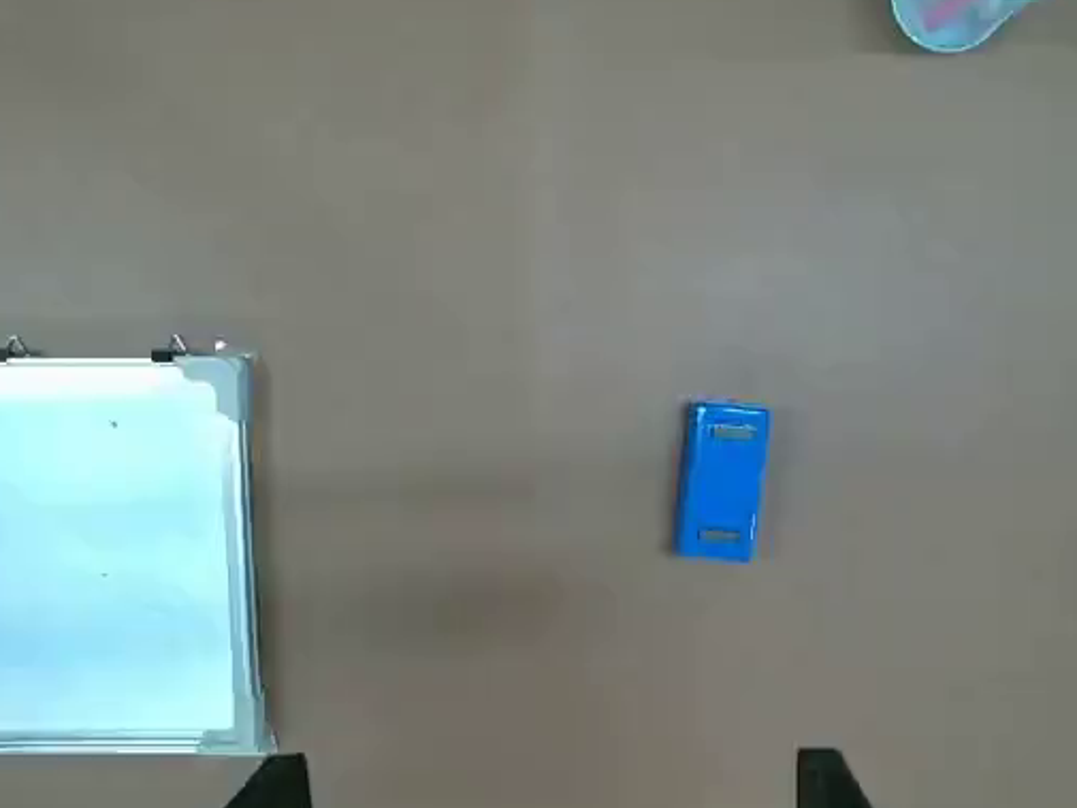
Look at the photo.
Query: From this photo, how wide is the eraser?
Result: around 6.0cm
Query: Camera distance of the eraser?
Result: around 56.7cm
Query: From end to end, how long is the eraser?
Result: around 10.8cm
